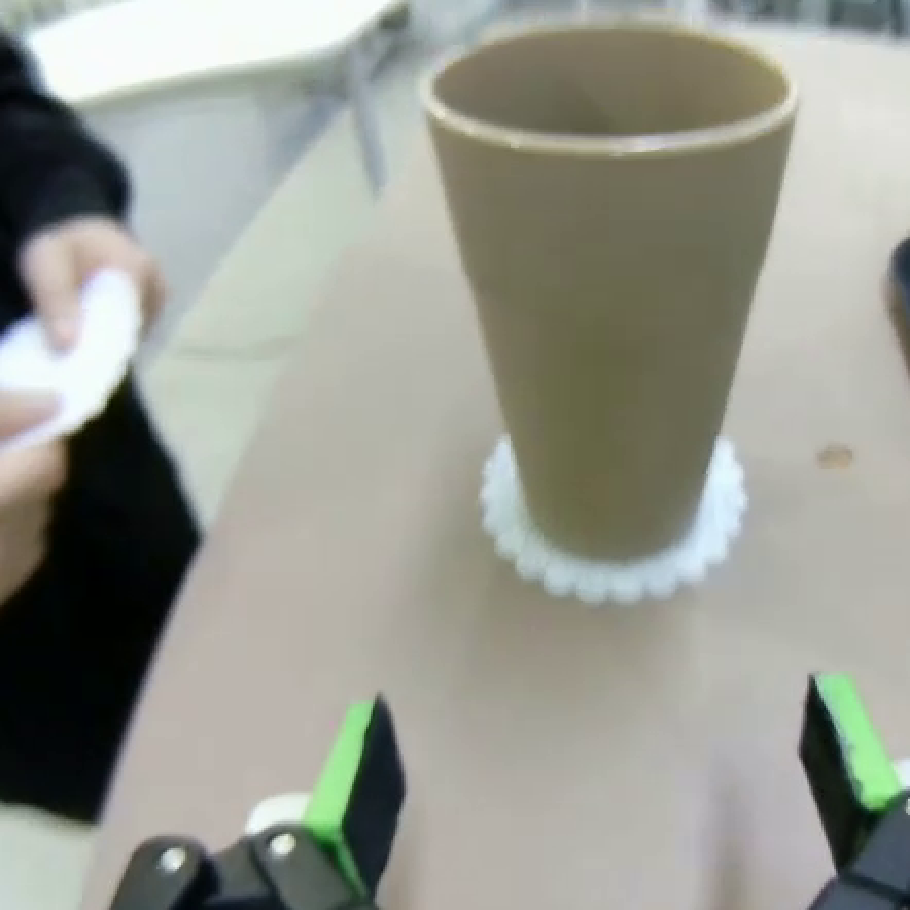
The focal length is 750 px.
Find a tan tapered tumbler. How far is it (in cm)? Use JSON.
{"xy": [606, 297], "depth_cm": 15.6}
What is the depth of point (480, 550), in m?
0.26
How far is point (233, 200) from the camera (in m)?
2.12
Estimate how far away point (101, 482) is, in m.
0.39
